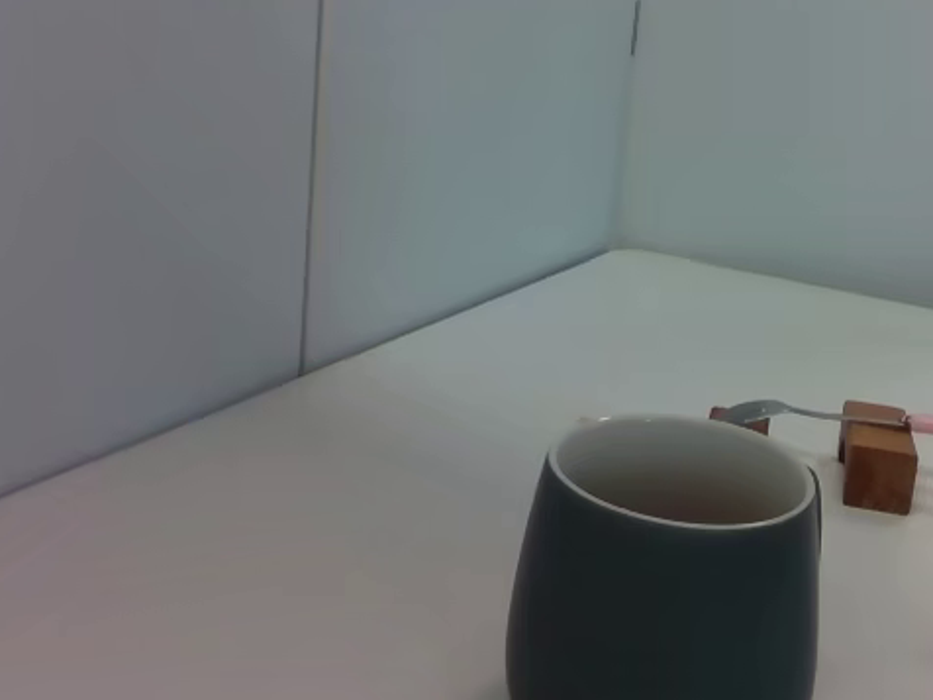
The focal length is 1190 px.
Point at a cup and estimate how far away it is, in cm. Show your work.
Location: (667, 583)
Edge pixels: (520, 557), (818, 557)
Apparent size = 818 - 520 = 298 px
True size ≈ 8.7 cm
Depth = focal length · true size / apparent size = 1190 · 8.7 / 298 = 34.7 cm
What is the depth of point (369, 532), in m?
0.48
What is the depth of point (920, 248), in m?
0.92
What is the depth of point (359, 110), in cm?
64.5
